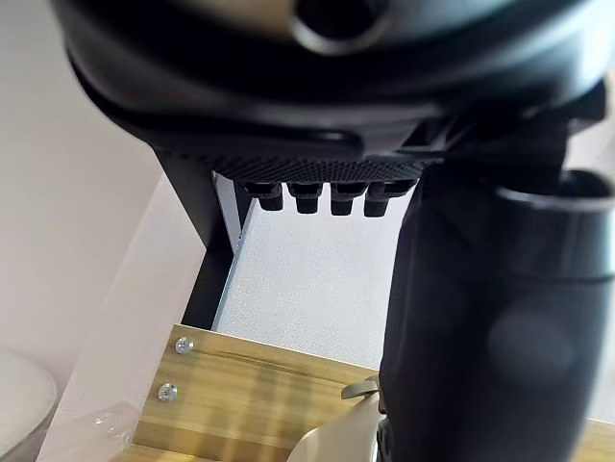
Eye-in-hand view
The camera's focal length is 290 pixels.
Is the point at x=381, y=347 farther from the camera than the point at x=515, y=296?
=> yes
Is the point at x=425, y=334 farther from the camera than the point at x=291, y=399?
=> no
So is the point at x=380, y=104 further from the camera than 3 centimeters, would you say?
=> yes
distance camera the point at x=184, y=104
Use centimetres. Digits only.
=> 4.8
